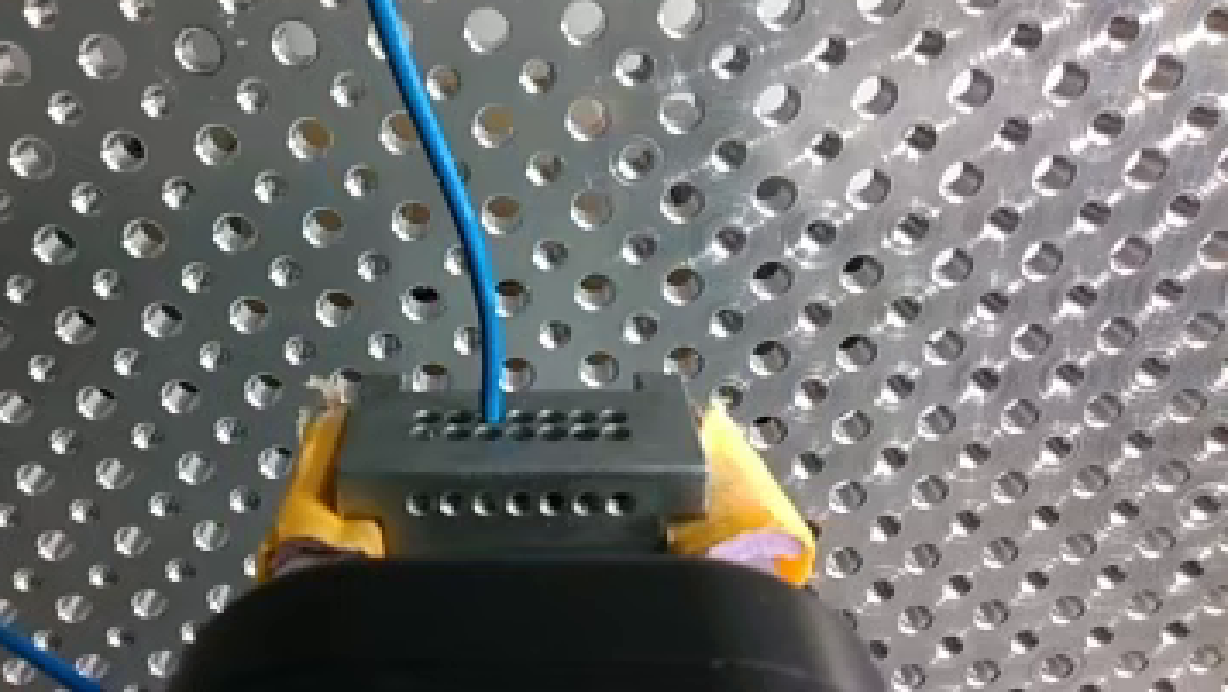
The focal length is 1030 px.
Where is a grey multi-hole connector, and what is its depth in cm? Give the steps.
Location: (565, 480)
Edge pixels: (338, 468), (702, 464)
Apparent size = √((702 - 338)² + (468 - 464)²) = 364 px
Actual size ≈ 4.3 cm
Distance from the camera = focal length × actual size / apparent size = 1030 × 4.3 / 364 = 12.2 cm
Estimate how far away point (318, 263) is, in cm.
23.5
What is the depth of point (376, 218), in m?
0.231
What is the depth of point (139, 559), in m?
0.268
